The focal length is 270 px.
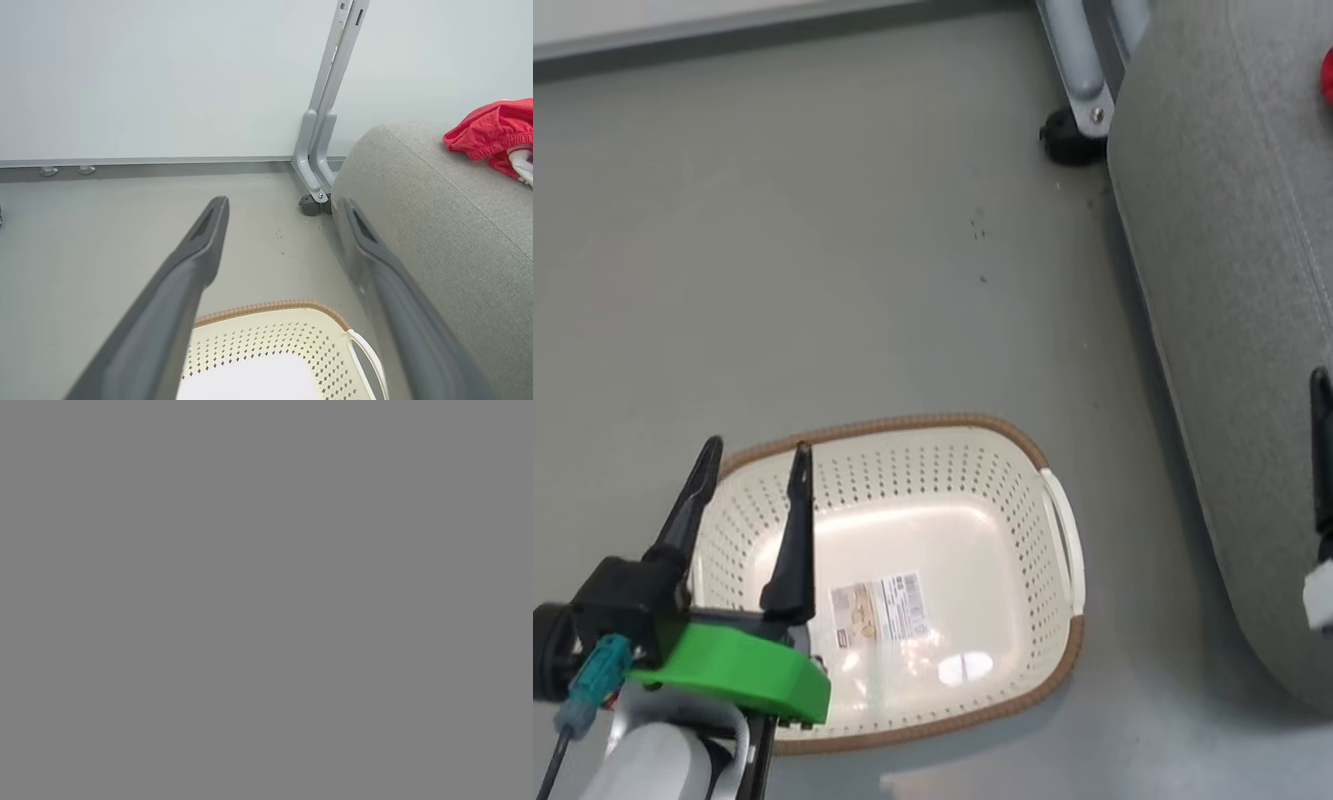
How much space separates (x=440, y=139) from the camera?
0.481 metres

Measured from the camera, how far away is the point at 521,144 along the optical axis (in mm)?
371

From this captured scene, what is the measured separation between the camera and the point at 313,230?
739 millimetres

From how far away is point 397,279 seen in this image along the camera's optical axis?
0.071 meters

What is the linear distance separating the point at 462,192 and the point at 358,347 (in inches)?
10.79

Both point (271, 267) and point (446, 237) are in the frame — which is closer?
point (446, 237)

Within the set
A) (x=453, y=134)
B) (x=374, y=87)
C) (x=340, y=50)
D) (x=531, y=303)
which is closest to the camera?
(x=531, y=303)

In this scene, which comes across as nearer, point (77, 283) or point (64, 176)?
point (77, 283)

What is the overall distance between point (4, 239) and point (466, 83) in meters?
1.357

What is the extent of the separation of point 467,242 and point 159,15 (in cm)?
66.7

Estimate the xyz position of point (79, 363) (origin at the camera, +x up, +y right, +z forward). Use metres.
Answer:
(-0.263, -0.300, 0.435)

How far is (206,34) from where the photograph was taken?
22.34 inches

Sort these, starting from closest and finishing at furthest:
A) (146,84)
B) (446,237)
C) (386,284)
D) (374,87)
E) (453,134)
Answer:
(386,284) → (446,237) → (453,134) → (146,84) → (374,87)

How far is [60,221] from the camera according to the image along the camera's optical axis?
62.0 centimetres

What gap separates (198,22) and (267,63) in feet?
0.583

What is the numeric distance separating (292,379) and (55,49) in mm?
750

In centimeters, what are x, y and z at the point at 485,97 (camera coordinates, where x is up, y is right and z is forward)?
(37.8, 80.9, 93.9)

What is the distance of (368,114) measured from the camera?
83.7cm

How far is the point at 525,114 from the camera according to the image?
1.193 feet

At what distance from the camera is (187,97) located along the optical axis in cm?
64.5

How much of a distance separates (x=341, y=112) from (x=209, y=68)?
403 mm

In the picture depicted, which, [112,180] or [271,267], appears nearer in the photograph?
[271,267]

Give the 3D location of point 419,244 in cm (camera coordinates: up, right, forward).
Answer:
(-7.1, 24.4, 42.5)
